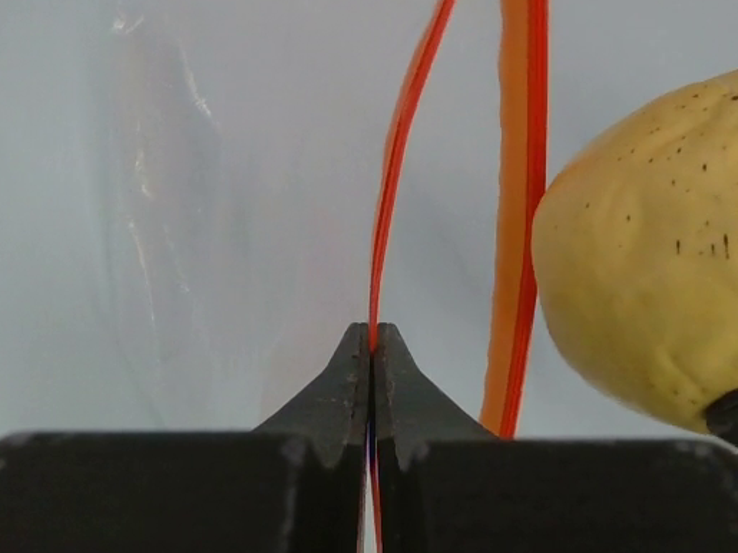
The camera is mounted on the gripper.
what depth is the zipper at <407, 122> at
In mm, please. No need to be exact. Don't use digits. Three hundred ninety-three millimetres.
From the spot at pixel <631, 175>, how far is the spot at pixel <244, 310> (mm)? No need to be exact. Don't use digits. Two hundred ninety-five millimetres.
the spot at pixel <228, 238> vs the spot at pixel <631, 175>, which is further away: The spot at pixel <228, 238>.
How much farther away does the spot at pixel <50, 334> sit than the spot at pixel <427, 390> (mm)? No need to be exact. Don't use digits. Two hundred sixty-three millimetres.
